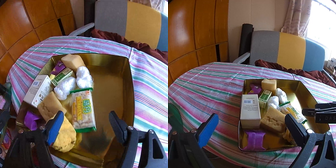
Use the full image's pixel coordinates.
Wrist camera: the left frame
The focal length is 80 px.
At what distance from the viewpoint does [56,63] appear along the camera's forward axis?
12.05 inches

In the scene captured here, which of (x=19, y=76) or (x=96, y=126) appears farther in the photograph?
(x=19, y=76)

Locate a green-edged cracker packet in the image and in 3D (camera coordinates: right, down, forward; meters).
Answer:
[83, 110], at (-0.003, 0.057, 0.167)

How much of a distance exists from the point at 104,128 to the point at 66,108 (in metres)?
0.113

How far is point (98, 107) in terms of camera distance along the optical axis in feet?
0.627

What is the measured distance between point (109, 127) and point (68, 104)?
0.121m

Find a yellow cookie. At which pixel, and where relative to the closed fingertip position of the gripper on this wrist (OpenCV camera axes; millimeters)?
(64, 138), offset (-40, 49, -12)

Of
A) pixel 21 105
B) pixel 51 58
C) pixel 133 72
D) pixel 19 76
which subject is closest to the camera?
pixel 21 105

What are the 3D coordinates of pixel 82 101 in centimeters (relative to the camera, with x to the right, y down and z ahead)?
(-0.4, 4.1, 18.1)

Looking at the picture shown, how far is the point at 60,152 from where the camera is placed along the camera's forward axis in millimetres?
133

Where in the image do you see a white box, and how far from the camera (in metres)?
[38,89], 0.192 metres

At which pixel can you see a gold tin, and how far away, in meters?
(108, 77), 0.236 meters

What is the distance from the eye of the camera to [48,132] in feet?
0.209

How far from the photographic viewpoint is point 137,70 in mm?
238

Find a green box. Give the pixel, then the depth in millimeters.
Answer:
(62,76), 233 millimeters

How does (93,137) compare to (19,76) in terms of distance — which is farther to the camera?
(19,76)

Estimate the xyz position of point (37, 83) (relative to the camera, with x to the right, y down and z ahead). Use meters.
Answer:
(-0.139, -0.003, 0.208)

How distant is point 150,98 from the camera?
17.0 cm

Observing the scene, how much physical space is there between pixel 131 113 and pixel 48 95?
19.5 centimetres

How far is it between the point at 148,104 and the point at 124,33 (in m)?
0.816

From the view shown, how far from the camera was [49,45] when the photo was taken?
20.01 inches

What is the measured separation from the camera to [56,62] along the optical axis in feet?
0.984
